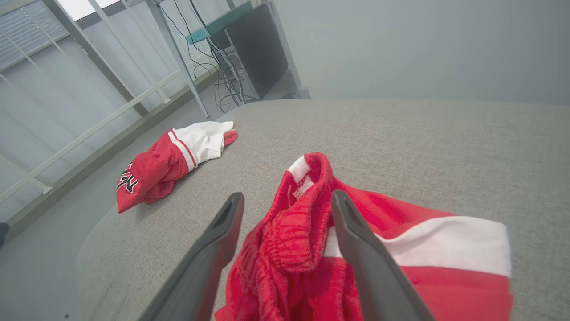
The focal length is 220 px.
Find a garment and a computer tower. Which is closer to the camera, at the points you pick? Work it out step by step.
Garment: at (189, 145), depth ~ 34.4 cm
Computer tower: at (248, 39), depth ~ 107.3 cm
Depths: 34.4 < 107.3
Closer to the camera: garment
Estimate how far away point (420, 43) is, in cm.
45.5
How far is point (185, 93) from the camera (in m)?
1.604
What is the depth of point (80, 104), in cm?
128.2
